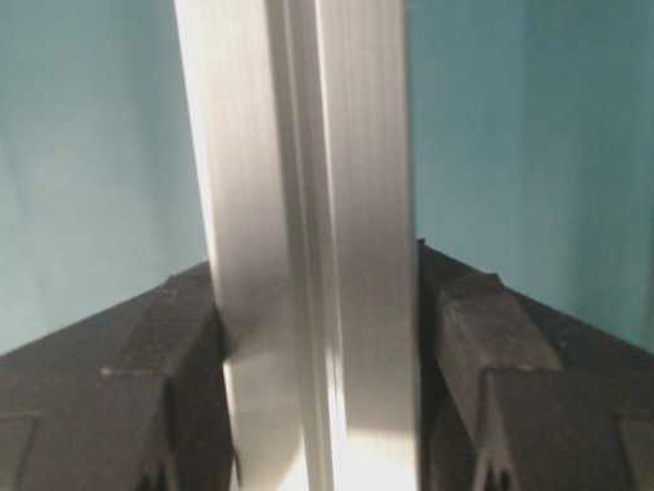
Q1. I'd like the distance from the camera to the rail @ <308, 194>. Report lengths in cm. A rough figure will do.
A1. 12

Q2. I'd like the distance from the camera to the spot at <598, 218>. Report lengths in cm. A rough figure will do.
A2. 36

Q3. I'd like the distance from the camera to the spot at <250, 58>. Report lengths in cm. A rough figure will do.
A3. 11

Q4. I'd like the distance from the camera to the spot at <617, 33>. Report lengths in cm. A rough figure will do.
A4. 33

Q5. I'd like the distance from the camera to the spot at <37, 224>. Report lengths in cm. A rough figure will do.
A5. 39

Q6. I'd like the distance from the camera to the spot at <273, 257>. Report lengths in cm. A rough figure will do.
A6. 12

Q7. Estimate how far the spot at <598, 218> lies from the rail @ <308, 194> in the physical scene. Report lengths in cm. A rough figure will do.
A7. 27

Q8. Please compute the straight-line distance between the spot at <250, 58> and the spot at <617, 33>. Report lengths in cm. A rough figure will do.
A8. 26

